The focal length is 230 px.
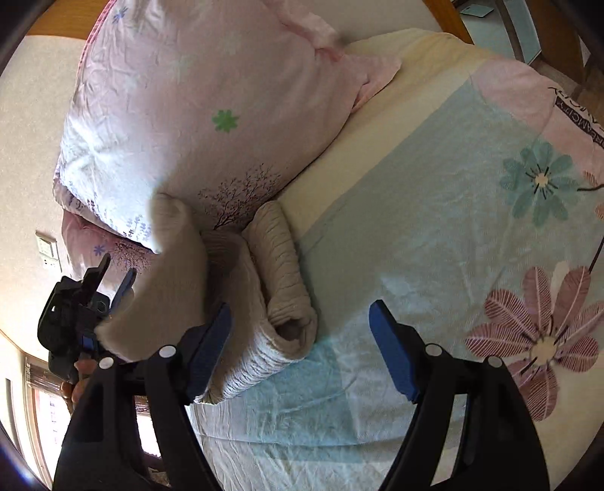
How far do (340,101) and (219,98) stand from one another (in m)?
0.14

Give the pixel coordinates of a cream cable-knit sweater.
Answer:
(260, 302)

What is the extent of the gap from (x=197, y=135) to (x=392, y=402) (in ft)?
0.93

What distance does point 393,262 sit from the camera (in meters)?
0.16

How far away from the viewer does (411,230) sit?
0.520 ft

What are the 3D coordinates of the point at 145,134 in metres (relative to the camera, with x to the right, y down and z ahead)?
(-0.159, -0.115, 0.174)

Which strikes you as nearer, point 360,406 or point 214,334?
point 214,334

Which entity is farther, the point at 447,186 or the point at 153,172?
the point at 153,172

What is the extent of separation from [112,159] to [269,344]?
26.7 centimetres

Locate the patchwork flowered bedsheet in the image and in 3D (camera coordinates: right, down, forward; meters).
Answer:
[472, 245], at (0.112, -0.001, 0.121)

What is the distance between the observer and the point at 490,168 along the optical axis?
0.384 feet

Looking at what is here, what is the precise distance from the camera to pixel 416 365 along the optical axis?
0.07m

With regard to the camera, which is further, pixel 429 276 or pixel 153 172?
pixel 153 172

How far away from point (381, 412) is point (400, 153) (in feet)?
0.70

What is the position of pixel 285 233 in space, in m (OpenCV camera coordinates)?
(-0.017, -0.015, 0.249)

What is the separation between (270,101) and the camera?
0.20 meters

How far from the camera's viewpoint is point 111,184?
21.5 centimetres

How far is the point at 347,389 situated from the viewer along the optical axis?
0.16 meters

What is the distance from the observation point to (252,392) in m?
0.24
